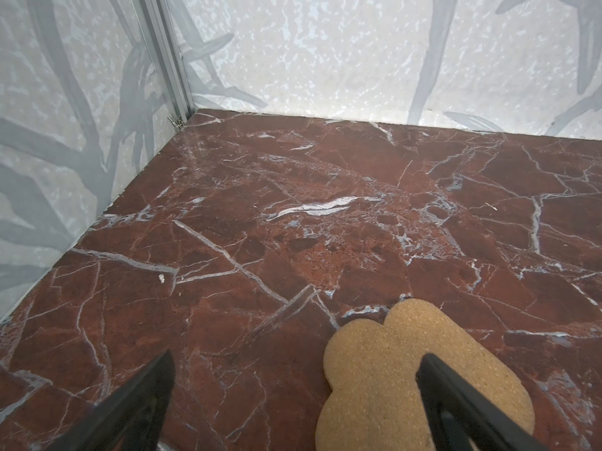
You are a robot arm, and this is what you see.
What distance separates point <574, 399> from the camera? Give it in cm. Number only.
15.7
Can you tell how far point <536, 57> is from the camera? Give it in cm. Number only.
34.1
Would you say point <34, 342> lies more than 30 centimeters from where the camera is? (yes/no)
No
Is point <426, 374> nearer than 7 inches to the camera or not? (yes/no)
Yes
